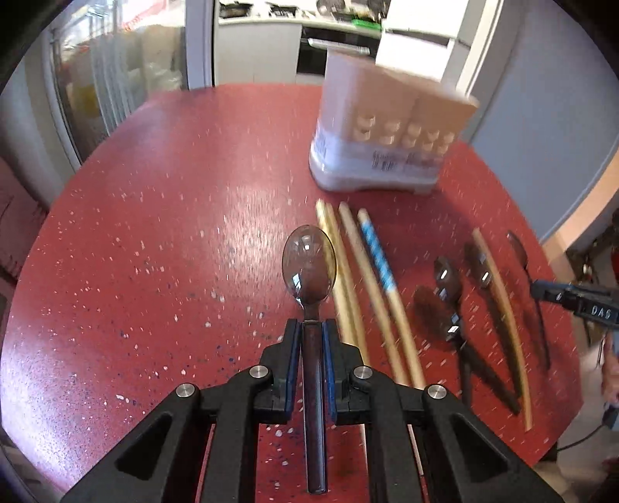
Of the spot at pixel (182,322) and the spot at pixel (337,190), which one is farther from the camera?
The spot at pixel (337,190)
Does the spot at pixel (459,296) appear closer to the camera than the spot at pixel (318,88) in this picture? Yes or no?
Yes
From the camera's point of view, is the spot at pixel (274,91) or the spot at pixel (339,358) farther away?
The spot at pixel (274,91)
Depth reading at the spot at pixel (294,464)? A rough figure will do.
0.11 metres
